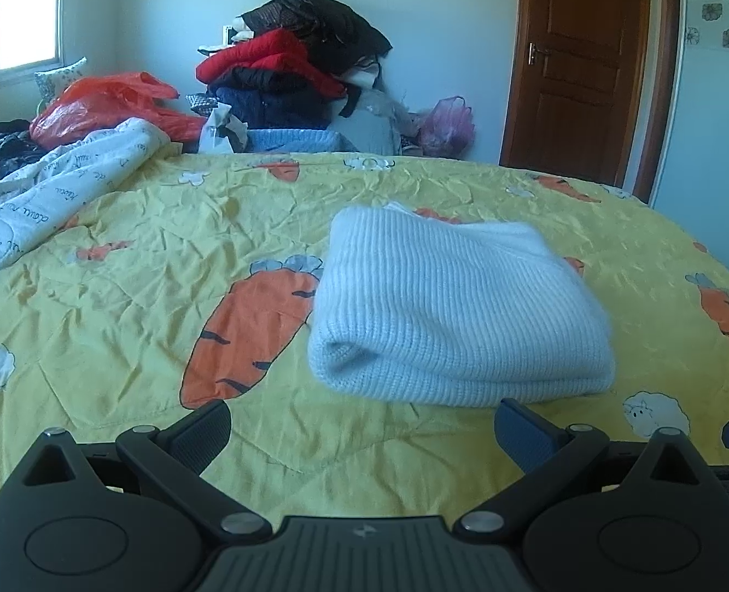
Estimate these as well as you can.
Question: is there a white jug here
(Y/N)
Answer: N.

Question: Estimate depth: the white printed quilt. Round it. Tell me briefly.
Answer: I'd say 46 cm.

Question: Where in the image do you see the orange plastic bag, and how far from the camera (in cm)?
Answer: [95, 105], 84 cm

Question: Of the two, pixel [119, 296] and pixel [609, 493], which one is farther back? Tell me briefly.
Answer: Pixel [119, 296] is more distant.

